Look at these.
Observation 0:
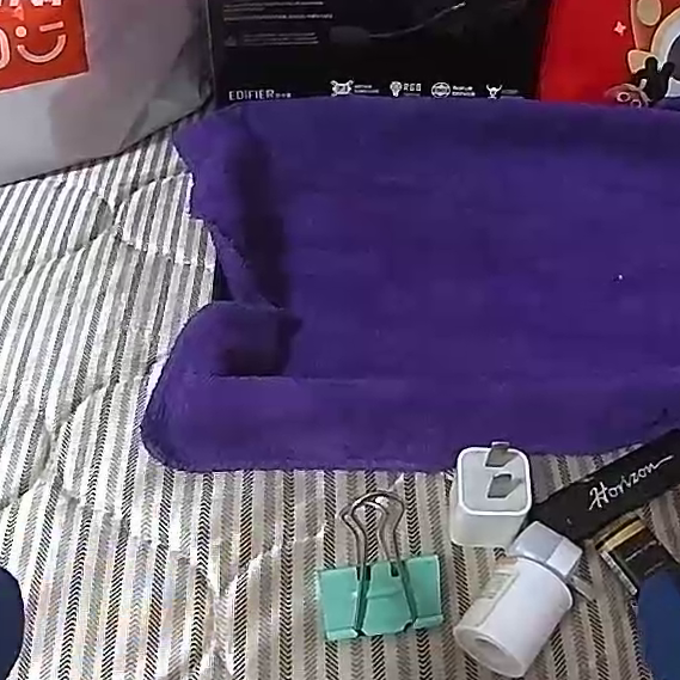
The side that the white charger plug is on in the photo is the right.
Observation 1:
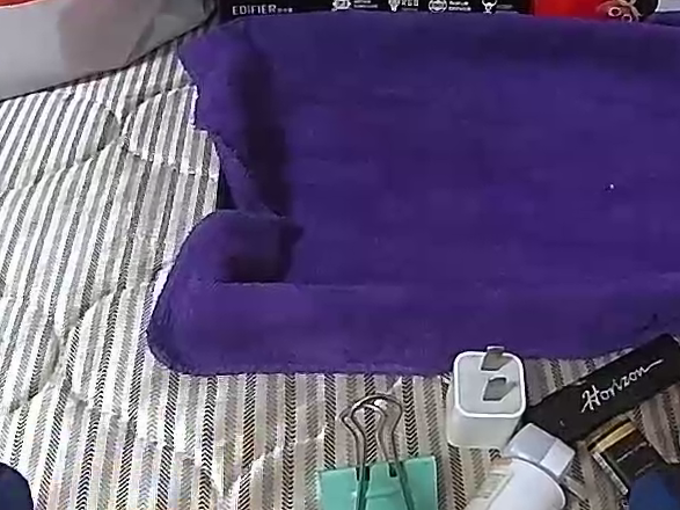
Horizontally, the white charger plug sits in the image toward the right.
